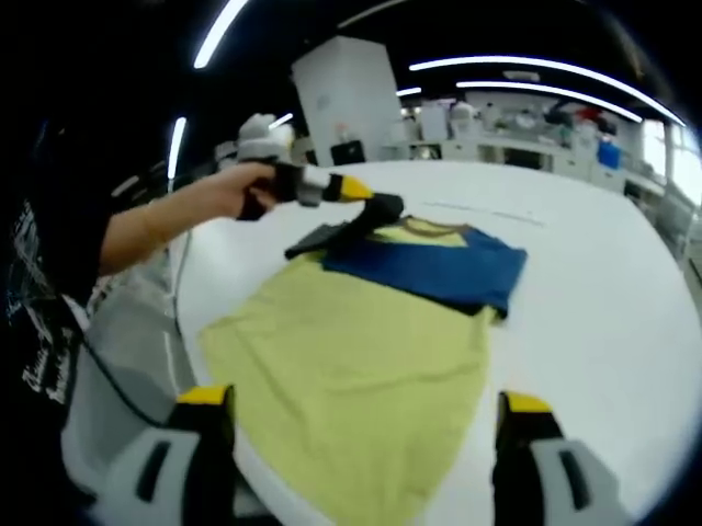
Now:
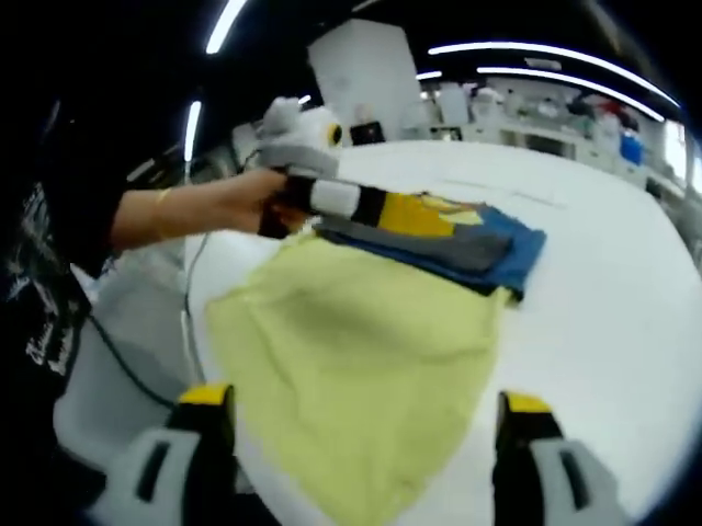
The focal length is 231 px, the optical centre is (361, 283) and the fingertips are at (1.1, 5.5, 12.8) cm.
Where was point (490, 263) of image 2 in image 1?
[474, 283]
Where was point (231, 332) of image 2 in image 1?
[227, 359]
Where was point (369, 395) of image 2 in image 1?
[369, 413]
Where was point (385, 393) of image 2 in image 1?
[385, 411]
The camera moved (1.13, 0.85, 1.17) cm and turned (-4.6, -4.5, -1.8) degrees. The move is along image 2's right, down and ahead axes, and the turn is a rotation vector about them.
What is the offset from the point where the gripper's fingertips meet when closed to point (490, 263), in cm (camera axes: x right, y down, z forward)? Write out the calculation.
Same point in image 1: (474, 283)
Lens distortion: too large to triangulate
Depth by eye ≈ 22.6 cm
Right of the camera ≈ 14.3 cm
Down from the camera ≈ -2.2 cm
Offset = (right, down, depth) − fingertips = (14.3, -2.2, 22.6) − (1.1, 5.5, 12.8) = (13.2, -7.7, 9.8) cm
Is that point where the fingertips would close? no
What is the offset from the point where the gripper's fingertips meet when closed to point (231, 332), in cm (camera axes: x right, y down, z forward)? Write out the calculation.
Same point in image 1: (227, 359)
Lens distortion: too large to triangulate
Depth by eye ≈ 25.8 cm
Right of the camera ≈ -16.5 cm
Down from the camera ≈ 6.2 cm
Offset = (right, down, depth) − fingertips = (-16.5, 6.2, 25.8) − (1.1, 5.5, 12.8) = (-17.6, 0.7, 13.0) cm
Is that point where the fingertips would close? no
